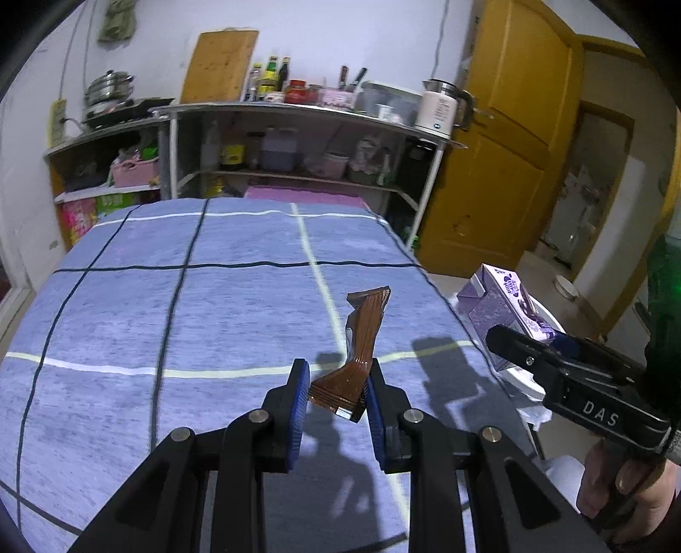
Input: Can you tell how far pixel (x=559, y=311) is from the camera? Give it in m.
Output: Approx. 1.480 meters
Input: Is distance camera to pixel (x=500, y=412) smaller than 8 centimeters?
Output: No
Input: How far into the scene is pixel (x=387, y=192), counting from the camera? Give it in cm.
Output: Approx. 136.8 centimeters
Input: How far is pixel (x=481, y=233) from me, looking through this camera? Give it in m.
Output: Approx. 1.281 meters
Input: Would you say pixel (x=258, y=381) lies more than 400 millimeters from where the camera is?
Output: No
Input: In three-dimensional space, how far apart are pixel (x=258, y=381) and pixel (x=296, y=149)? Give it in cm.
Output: Approx. 113.0 centimeters
